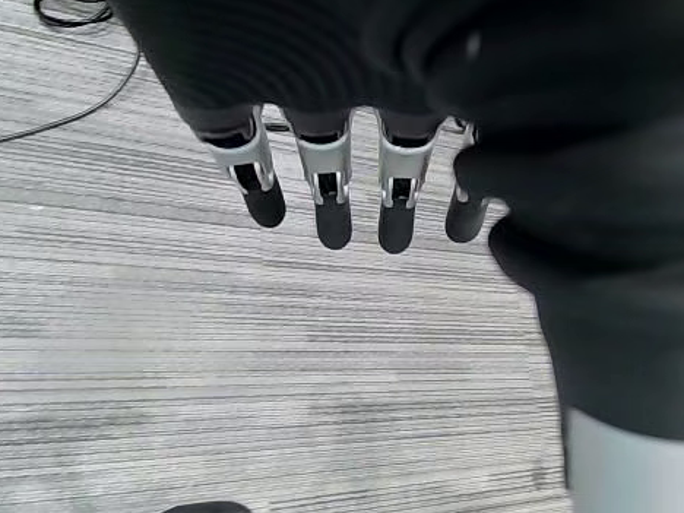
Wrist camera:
(1) What is the distance between the camera and the point at (613, 434)?
a) 1.4 centimeters
b) 0.6 centimeters
c) 6.4 centimeters
d) 3.0 centimeters
Solution: c
(2) Camera-to-point at (6, 2) range?
a) 14.8 centimeters
b) 32.4 centimeters
c) 70.9 centimeters
Solution: c
(3) How far off is the point at (228, 149) from whoever took this picture?
a) 43.3 centimeters
b) 14.6 centimeters
c) 20.9 centimeters
d) 30.1 centimeters
Solution: b
(4) distance from camera to the point at (202, 293)?
a) 34.2 centimeters
b) 114.9 centimeters
c) 210.8 centimeters
d) 62.6 centimeters
Solution: d
